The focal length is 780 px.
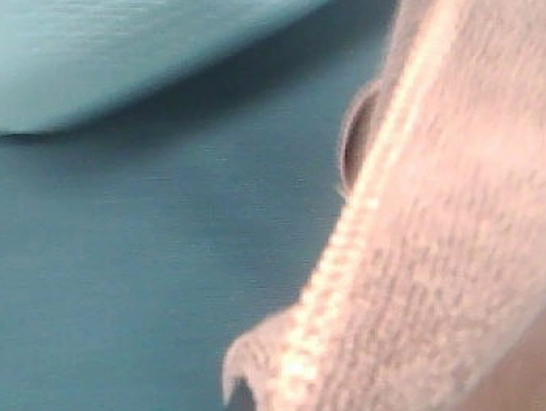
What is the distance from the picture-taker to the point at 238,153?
36.0 centimetres

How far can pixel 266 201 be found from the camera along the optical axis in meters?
0.347

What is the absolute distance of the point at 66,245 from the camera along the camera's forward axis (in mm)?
329

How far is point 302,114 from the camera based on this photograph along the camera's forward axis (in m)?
0.374

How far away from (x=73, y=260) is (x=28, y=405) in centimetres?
6.2

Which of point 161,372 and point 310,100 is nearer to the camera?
point 161,372

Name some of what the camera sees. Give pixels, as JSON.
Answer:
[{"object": "towel", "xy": [512, 192]}]

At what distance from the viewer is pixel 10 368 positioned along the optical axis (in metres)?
0.302

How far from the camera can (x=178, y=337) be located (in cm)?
31.1

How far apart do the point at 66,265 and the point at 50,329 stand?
2.9 centimetres

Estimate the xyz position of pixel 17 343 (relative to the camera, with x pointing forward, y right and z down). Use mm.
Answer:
(307, -100, 54)

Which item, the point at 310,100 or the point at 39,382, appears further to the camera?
the point at 310,100

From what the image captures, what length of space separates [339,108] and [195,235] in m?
0.099

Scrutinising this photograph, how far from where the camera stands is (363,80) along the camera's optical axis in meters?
0.388

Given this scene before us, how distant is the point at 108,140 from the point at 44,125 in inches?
1.24

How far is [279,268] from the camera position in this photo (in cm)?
33.0

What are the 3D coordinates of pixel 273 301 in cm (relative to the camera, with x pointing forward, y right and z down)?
(32.2, 0.0, 4.0)
